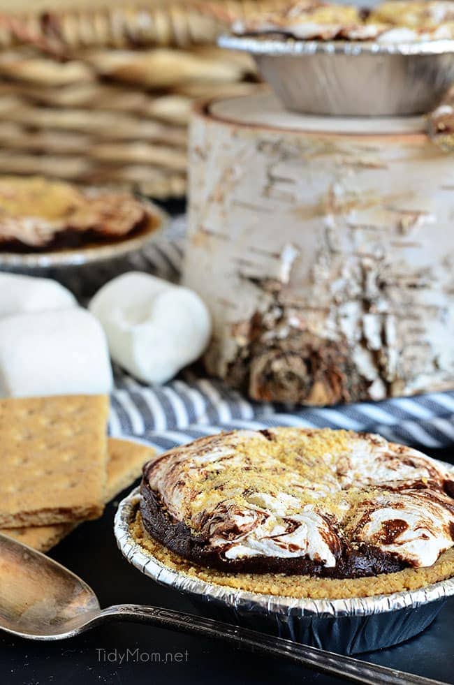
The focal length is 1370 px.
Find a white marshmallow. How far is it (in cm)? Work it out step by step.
Location: (151, 325)
Endpoints: (100, 290), (199, 355)
Size in pixels = √((199 − 100)² + (355 − 290)²) = 118 px
True size ≈ 3.5 cm
Distance = focal length × true size / size in pixels = 1370 × 3.5 / 118 = 40.6 cm
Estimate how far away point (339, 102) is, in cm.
38.3
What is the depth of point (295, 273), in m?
0.383
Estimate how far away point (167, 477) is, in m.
0.292
